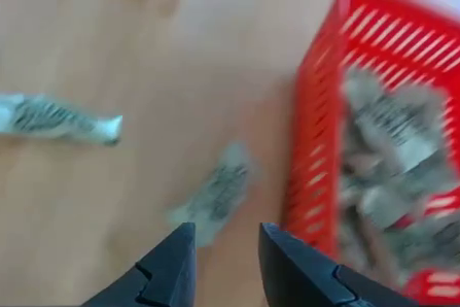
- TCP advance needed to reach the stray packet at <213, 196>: 5.2 cm
